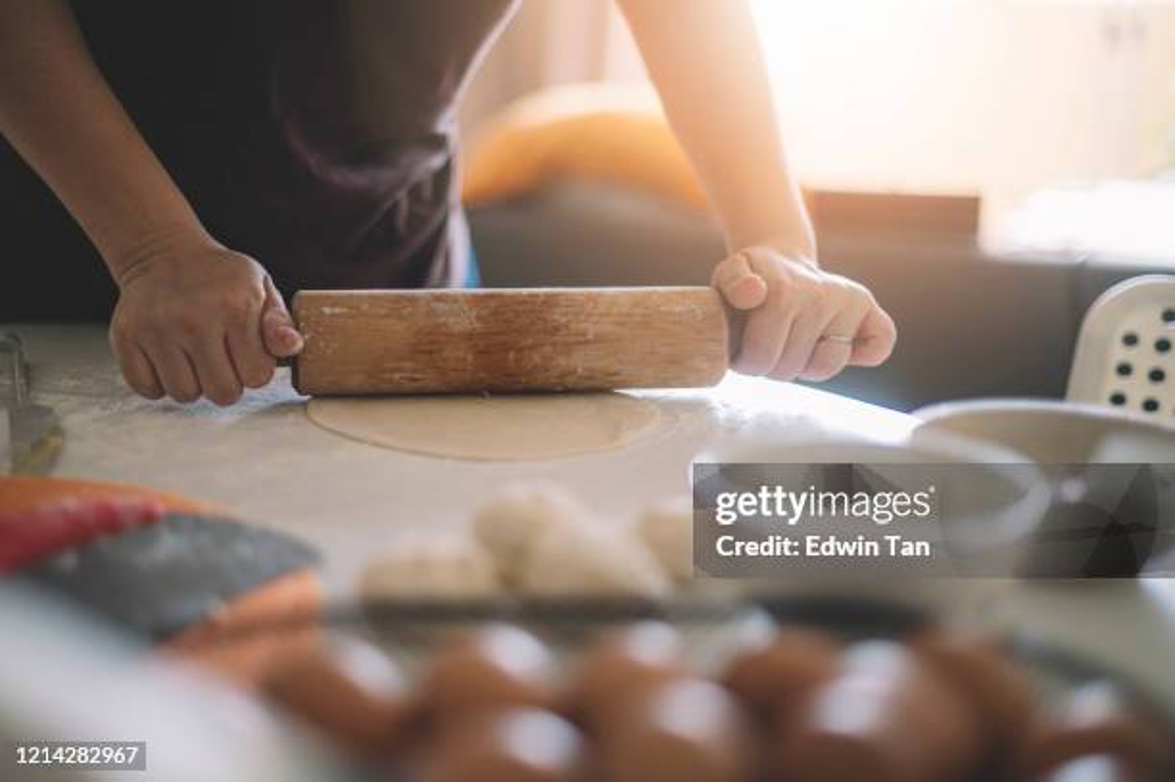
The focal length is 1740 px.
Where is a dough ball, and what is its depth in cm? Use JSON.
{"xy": [590, 562], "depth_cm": 68.0}
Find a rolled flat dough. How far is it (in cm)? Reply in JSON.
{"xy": [490, 425], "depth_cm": 95.6}
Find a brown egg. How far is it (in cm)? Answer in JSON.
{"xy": [344, 692], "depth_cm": 58.6}
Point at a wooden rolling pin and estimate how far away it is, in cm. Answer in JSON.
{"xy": [509, 339], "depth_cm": 99.5}
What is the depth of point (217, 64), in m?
1.09
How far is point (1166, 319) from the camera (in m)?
1.06
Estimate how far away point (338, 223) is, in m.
1.17
